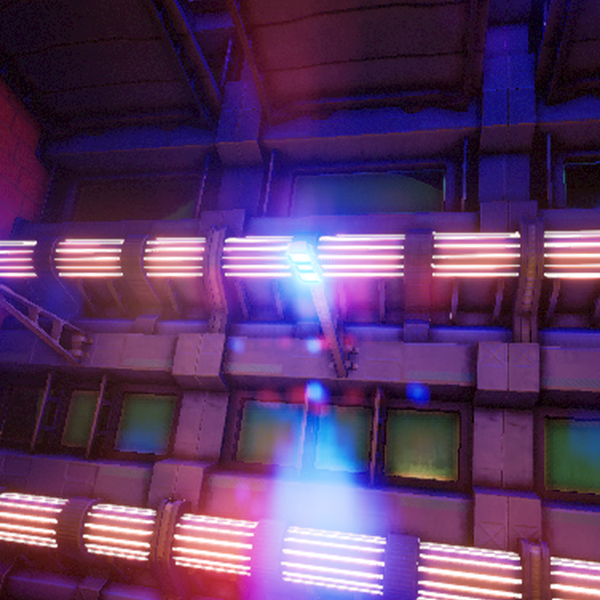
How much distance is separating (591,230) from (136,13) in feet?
27.2

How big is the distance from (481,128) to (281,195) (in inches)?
152

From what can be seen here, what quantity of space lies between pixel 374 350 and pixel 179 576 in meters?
4.59

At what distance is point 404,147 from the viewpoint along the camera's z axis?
9.98 metres

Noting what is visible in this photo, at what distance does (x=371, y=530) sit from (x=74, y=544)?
177 inches

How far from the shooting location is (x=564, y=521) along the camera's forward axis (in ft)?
21.4

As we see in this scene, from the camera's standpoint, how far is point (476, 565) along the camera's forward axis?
609 cm

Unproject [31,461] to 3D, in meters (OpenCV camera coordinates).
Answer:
(-4.72, 2.88, 8.81)

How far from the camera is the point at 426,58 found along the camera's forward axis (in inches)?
366

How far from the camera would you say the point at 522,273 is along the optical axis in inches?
298

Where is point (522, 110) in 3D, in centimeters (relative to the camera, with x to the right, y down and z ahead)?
(384, -318, 918)

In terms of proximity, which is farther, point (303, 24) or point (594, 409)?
point (303, 24)

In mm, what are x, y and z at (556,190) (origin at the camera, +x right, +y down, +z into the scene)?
(4499, -1859, 9145)

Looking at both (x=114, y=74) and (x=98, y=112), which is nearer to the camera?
(x=114, y=74)

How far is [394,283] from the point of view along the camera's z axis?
8391 millimetres

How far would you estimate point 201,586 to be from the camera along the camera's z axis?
24.1ft

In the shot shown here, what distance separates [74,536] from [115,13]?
860 centimetres

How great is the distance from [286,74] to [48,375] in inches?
280

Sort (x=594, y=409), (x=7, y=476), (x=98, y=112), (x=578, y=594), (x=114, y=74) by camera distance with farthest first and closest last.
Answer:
1. (x=98, y=112)
2. (x=114, y=74)
3. (x=7, y=476)
4. (x=594, y=409)
5. (x=578, y=594)

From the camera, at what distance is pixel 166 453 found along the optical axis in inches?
348

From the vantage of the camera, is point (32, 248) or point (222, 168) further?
point (222, 168)

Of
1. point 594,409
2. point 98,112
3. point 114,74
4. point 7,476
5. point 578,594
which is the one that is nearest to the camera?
point 578,594

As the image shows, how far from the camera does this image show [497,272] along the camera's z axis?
25.7ft
